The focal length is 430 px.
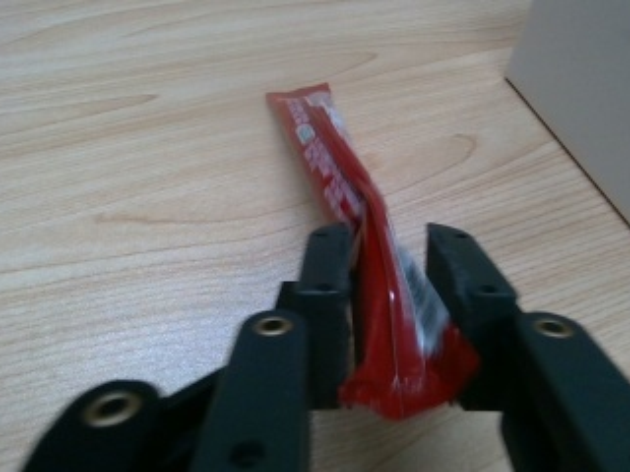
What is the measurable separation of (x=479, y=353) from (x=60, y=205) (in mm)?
141

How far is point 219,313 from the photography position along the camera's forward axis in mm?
128

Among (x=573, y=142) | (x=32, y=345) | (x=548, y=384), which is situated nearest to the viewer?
(x=548, y=384)

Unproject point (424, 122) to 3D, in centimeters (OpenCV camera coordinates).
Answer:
(4.5, -4.6, 17.2)

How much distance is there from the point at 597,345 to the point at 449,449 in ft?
0.19

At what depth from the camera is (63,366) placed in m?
0.12

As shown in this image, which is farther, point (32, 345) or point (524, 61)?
point (524, 61)

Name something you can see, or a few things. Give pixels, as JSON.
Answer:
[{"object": "red sachet", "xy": [361, 236]}]

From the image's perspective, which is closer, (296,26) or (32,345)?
(32,345)

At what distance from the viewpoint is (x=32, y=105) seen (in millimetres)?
178

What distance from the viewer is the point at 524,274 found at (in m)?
0.13

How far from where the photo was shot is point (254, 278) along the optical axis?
5.27 inches

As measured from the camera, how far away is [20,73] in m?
0.19

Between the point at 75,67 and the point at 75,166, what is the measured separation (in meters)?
0.06

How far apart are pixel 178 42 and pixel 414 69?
109 millimetres

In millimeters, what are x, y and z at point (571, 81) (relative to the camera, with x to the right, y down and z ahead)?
(95, -57, 151)

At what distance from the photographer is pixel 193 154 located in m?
0.16

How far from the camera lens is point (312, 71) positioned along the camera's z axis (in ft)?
0.62
